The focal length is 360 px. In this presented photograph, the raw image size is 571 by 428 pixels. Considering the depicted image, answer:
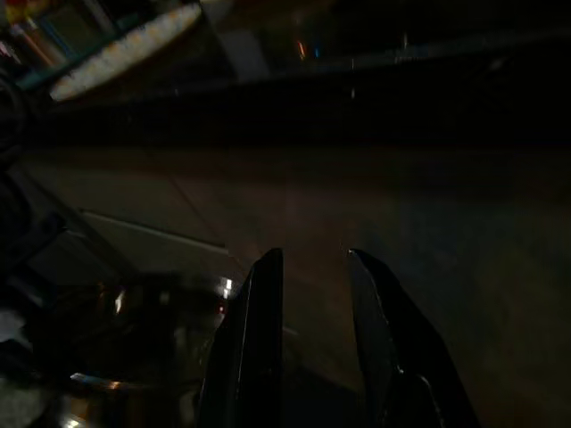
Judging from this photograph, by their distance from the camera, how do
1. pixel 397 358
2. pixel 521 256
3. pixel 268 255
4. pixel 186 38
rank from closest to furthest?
pixel 397 358, pixel 268 255, pixel 521 256, pixel 186 38

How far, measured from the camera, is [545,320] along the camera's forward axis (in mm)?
252

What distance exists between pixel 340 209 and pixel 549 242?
0.436ft

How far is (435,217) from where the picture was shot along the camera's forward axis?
23.0cm

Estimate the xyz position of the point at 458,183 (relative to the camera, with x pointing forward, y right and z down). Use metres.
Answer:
(0.199, 0.096, -0.014)

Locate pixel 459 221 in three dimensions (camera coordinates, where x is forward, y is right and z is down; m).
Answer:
(0.222, 0.107, 0.008)

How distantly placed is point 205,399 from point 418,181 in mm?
184

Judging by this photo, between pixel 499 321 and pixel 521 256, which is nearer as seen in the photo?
pixel 521 256

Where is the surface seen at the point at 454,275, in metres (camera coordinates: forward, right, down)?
(0.265, 0.125, 0.049)

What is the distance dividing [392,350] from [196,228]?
1.436 feet

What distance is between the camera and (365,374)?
0.078 m

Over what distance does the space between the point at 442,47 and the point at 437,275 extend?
189 millimetres

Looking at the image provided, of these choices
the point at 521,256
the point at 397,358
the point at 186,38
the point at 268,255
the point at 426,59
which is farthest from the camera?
the point at 186,38

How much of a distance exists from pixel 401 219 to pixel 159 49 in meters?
0.334

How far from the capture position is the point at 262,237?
401 millimetres

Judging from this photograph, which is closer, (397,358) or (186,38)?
(397,358)

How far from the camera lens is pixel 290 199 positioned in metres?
0.307

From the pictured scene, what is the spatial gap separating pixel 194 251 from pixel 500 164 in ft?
1.501

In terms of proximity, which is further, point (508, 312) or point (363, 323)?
point (508, 312)

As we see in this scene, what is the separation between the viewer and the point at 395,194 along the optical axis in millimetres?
233

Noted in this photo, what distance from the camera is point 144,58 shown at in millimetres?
397

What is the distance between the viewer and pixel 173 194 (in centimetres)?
44.4

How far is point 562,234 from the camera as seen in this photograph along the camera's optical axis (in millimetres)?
192
